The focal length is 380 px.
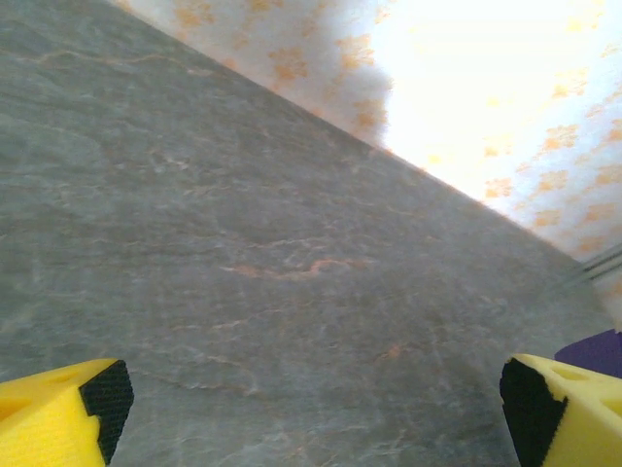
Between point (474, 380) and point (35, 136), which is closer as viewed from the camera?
point (35, 136)

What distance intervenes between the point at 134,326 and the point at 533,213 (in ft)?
2.399

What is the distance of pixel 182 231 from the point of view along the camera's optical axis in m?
0.328

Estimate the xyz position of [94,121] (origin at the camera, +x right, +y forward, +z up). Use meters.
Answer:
(-0.194, 0.348, 0.104)

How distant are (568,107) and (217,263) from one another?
0.571 meters

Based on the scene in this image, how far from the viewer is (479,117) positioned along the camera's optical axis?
0.585 meters

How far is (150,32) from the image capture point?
473 millimetres

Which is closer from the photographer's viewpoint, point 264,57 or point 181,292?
point 181,292

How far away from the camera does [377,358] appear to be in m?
0.359

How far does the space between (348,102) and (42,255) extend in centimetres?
45.0

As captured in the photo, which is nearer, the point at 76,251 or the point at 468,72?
the point at 76,251

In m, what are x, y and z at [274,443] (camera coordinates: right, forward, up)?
(-0.022, 0.266, -0.146)

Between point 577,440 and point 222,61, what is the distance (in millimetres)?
550

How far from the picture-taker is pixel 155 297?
0.282m

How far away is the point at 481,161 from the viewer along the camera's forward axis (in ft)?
2.112

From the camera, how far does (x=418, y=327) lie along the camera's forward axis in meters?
0.415

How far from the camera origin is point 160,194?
0.339 meters

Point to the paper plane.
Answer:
(598, 350)
